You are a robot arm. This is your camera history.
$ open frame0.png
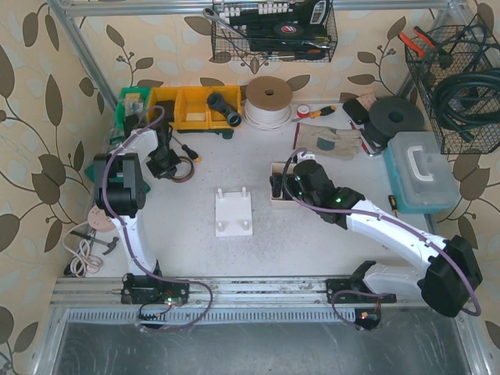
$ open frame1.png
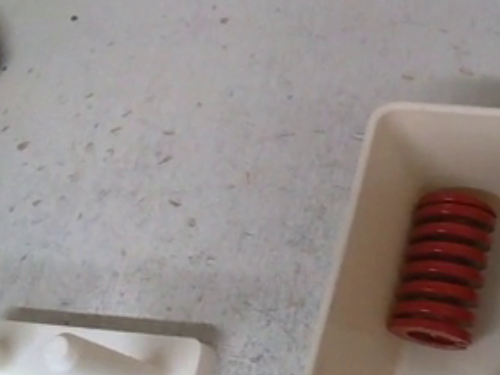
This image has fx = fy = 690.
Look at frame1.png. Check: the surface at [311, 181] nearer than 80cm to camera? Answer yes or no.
yes

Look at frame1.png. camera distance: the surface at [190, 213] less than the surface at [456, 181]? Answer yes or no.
no

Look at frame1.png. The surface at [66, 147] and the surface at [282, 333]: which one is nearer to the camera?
the surface at [282, 333]

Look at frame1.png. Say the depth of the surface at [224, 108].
34.1cm

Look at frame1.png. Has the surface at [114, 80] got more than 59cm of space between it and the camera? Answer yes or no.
no

